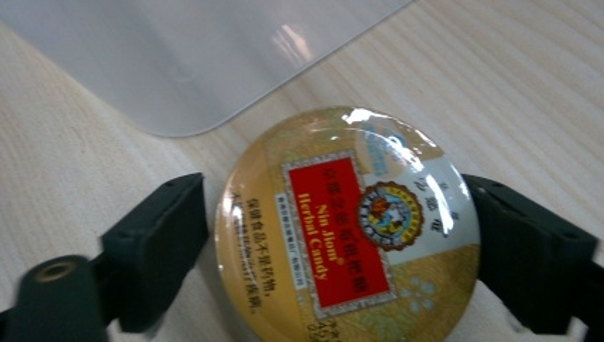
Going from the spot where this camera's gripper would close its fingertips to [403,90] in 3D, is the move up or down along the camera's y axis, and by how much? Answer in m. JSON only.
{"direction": "up", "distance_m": 0.038}

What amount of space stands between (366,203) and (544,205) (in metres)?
0.07

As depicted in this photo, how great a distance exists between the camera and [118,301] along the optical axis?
0.06m

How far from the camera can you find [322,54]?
12.3 cm

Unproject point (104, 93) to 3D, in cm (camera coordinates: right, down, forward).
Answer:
(-7.5, -2.9, 11.7)

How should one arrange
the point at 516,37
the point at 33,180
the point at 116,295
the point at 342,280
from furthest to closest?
1. the point at 516,37
2. the point at 33,180
3. the point at 342,280
4. the point at 116,295

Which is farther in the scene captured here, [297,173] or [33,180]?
[33,180]

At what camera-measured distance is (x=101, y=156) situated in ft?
0.36

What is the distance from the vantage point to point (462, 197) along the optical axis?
0.252 ft

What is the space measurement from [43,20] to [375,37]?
0.445 feet

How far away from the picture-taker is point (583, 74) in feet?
0.41

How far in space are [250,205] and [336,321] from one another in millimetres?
38

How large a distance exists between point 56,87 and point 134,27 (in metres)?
0.04

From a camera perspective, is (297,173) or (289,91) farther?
(289,91)

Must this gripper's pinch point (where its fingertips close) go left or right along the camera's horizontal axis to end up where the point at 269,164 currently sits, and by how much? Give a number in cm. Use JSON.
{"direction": "left", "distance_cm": 1.7}

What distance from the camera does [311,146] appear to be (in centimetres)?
8.0

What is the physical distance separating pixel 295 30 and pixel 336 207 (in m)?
0.08

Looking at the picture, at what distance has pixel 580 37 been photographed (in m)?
0.13

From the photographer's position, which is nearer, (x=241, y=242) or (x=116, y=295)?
(x=116, y=295)

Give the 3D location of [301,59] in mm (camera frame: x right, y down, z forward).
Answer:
(0, -44, 123)

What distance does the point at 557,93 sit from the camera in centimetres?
12.1

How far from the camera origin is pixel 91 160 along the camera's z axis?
109 mm

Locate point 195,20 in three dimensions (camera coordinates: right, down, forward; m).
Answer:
(-0.044, -0.062, 0.127)

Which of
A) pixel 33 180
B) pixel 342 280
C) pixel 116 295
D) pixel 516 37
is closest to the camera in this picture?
pixel 116 295

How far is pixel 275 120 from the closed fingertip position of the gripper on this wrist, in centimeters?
3.1

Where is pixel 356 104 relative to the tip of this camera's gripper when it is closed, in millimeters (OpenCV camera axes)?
(12, -32, 5)

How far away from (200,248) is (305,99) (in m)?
0.07
